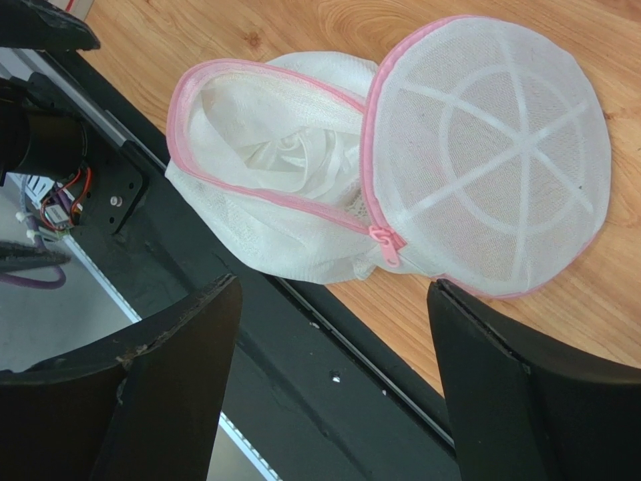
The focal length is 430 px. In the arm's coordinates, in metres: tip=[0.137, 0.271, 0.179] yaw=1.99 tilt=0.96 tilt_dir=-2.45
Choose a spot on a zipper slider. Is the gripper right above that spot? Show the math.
Zipper slider: at (382, 234)
Going straight down, the gripper lands at: (398, 274)
Error right in the picture ≈ -0.001 m
Error up in the picture ≈ 0.021 m
Picture right, in the arm's axes = (cos(yaw), sin(yaw)) = (cos(1.99), sin(1.99)) = (-0.407, 0.913)
Picture up, in the arm's axes = (-sin(yaw), cos(yaw)) = (-0.913, -0.407)
Move = error right × picture right + error up × picture up = -0.001 × (-0.407, 0.913) + 0.021 × (-0.913, -0.407) = (-0.019, -0.009) m
Goal = tip + move = (0.137, 0.271) + (-0.019, -0.009) = (0.118, 0.262) m
Distance to move = √((-0.019)² + (-0.009)²) = 0.021 m
Lined up (within 0.02 m)? 0.021 ≥ 0.02, so no
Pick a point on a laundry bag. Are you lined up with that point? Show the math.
Laundry bag: at (420, 164)
Going straight down, the gripper lands at: (398, 274)
Error right in the picture ≈ 0.017 m
Error up in the picture ≈ 0.056 m
Picture right, in the arm's axes = (cos(yaw), sin(yaw)) = (cos(1.99), sin(1.99)) = (-0.407, 0.913)
Picture up, in the arm's axes = (-sin(yaw), cos(yaw)) = (-0.913, -0.407)
Move = error right × picture right + error up × picture up = 0.017 × (-0.407, 0.913) + 0.056 × (-0.913, -0.407) = (-0.058, -0.007) m
Goal = tip + move = (0.137, 0.271) + (-0.058, -0.007) = (0.079, 0.264) m
Distance to move = √((-0.058)² + (-0.007)²) = 0.058 m
Lined up (within 0.02 m)? 0.058 ≥ 0.02, so no
